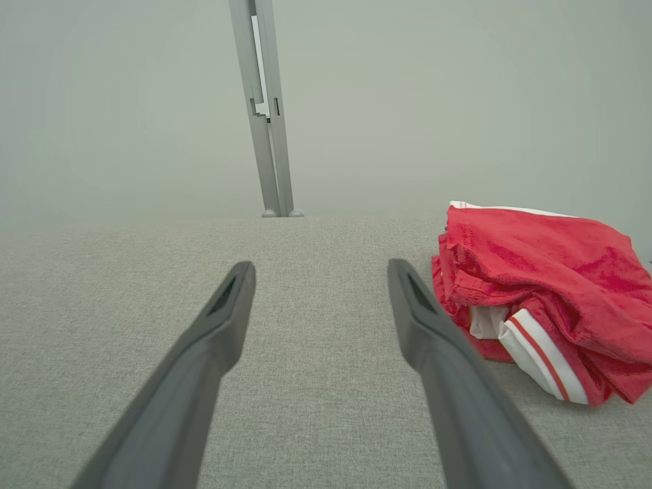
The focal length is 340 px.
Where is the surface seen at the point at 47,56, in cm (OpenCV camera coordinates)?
(-60.4, -41.0, 67.2)

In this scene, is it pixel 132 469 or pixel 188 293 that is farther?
pixel 188 293

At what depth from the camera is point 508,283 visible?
9.01 inches

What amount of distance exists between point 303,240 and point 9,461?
1.127 feet

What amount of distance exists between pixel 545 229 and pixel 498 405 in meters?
0.293

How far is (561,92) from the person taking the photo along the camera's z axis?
25.61 inches

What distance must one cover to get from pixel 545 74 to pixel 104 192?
1027 mm

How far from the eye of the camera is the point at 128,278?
1.265ft

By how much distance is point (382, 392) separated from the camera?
255 millimetres

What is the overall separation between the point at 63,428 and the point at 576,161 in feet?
3.037

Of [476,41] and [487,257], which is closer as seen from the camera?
[487,257]

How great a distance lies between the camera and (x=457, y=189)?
2.520 feet

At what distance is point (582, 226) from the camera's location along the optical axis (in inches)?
11.94

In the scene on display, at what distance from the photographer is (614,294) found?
0.864 ft

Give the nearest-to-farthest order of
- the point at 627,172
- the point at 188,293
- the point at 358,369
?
the point at 358,369 → the point at 188,293 → the point at 627,172

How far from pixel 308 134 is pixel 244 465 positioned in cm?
63.9

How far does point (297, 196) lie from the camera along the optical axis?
0.807m

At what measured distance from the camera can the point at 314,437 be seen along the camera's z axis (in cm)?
23.0

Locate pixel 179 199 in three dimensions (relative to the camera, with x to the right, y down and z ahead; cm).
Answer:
(-37.3, -11.6, 83.7)

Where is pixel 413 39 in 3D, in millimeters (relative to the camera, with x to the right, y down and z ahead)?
(163, -382, 620)

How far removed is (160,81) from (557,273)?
0.781m

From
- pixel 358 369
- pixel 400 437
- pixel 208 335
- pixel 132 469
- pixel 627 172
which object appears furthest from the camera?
pixel 627 172
